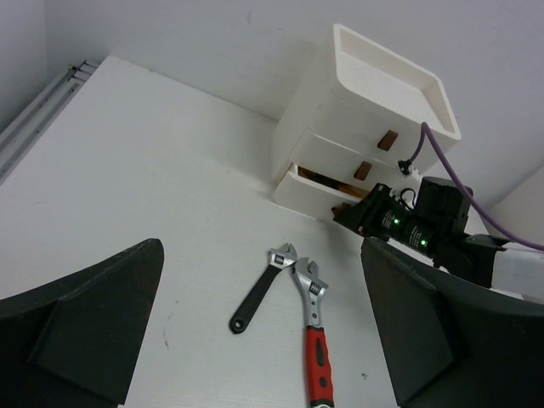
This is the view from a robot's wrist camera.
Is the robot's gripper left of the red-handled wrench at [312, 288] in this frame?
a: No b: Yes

b

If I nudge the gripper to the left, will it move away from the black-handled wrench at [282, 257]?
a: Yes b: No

a

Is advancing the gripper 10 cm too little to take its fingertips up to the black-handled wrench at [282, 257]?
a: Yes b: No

a

